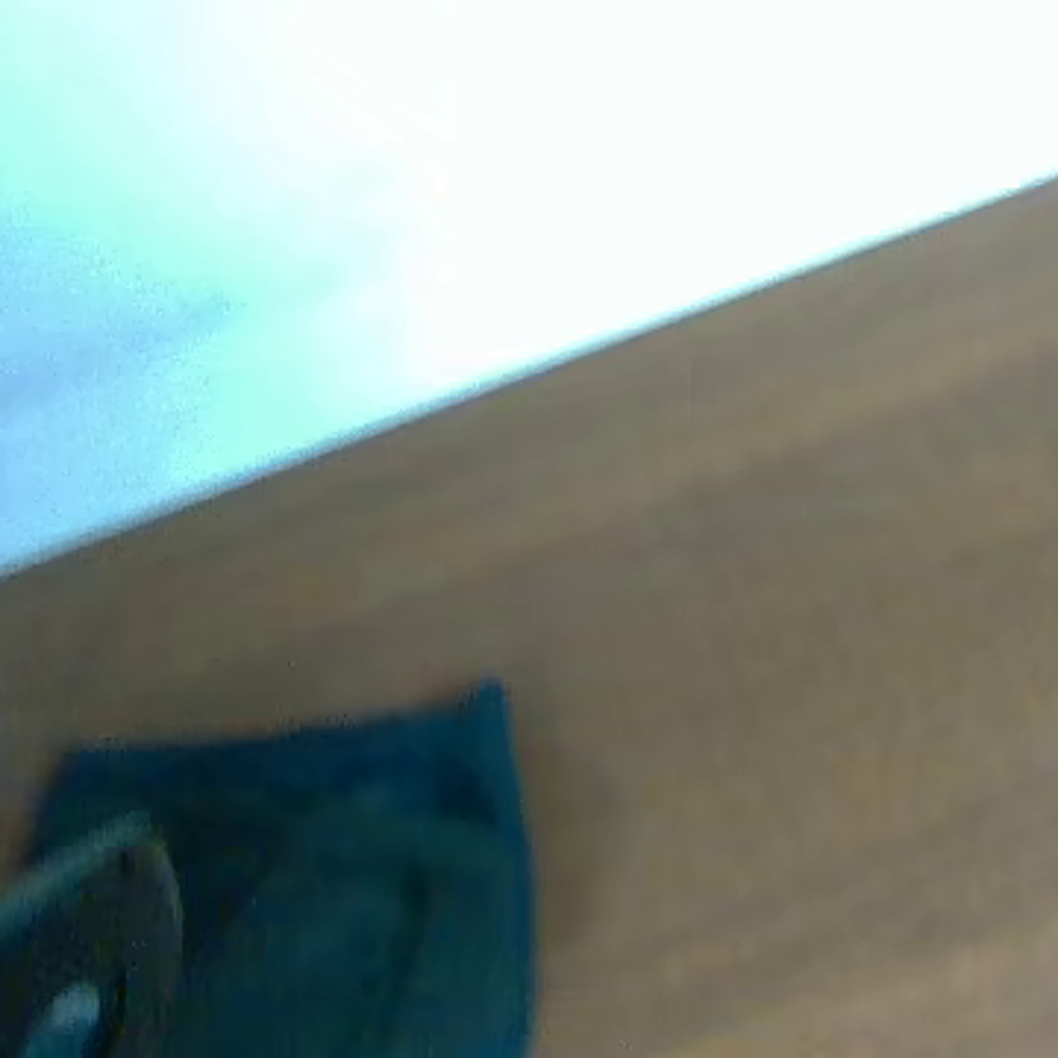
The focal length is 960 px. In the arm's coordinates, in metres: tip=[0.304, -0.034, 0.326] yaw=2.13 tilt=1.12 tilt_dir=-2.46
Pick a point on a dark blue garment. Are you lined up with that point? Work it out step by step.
Dark blue garment: at (339, 827)
Going straight down, the gripper lands: below the picture
Offset right in the picture: about -0.202 m
Offset up in the picture: about 0.116 m
Picture right, in the arm's axes = (cos(yaw), sin(yaw)) = (cos(2.13), sin(2.13)) = (-0.531, 0.848)
Picture up, in the arm's axes = (-sin(yaw), cos(yaw)) = (-0.848, -0.531)
Move = offset right * picture right + offset up * picture up = -0.202 * (-0.531, 0.848) + 0.116 * (-0.848, -0.531) = (0.009, -0.233) m
New position = tip + move = (0.304, -0.034) + (0.009, -0.233) = (0.313, -0.267) m
Distance to move = sqrt(0.009^2 + (-0.233)^2) = 0.233 m
Lined up (within 0.02 m)? 0.233 >= 0.02, so no
